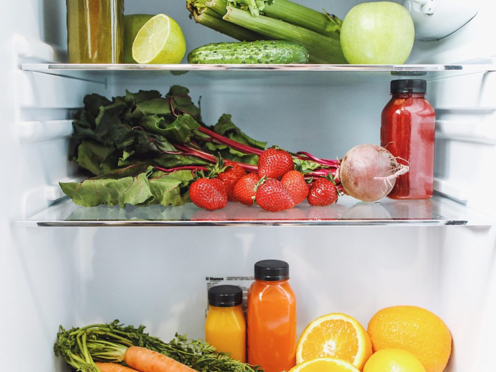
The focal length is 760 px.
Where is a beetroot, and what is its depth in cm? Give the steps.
Position in the image: (369, 172)
Edges: (339, 177), (408, 166)
Size in pixels = sqrt((408 - 339)^2 + (177 - 166)^2) = 70 px
True size ≈ 7.5 cm
Depth = focal length * true size / size in pixels = 760 * 7.5 / 70 = 81.4 cm
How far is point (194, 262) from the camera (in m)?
0.965
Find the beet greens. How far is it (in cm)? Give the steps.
Position in the image: (157, 148)
Edges: (76, 148), (337, 161)
Size in pixels = sqrt((337 - 76)^2 + (161 - 148)^2) = 261 px
True size ≈ 30.6 cm
Depth = focal length * true size / size in pixels = 760 * 30.6 / 261 = 89.1 cm
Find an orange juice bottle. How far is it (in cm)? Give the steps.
Position in the image: (226, 321)
Edges: (221, 285), (233, 358)
Size in pixels = sqrt((233 - 221)^2 + (358 - 285)^2) = 74 px
True size ≈ 8.8 cm
Depth = focal length * true size / size in pixels = 760 * 8.8 / 74 = 90.4 cm
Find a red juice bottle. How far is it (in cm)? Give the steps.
Position in the image: (410, 138)
Edges: (405, 80), (415, 198)
Size in pixels = sqrt((415 - 405)^2 + (198 - 80)^2) = 118 px
True size ≈ 13.5 cm
Depth = focal length * true size / size in pixels = 760 * 13.5 / 118 = 86.9 cm
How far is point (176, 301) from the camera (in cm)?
97.0
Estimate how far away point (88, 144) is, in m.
0.893
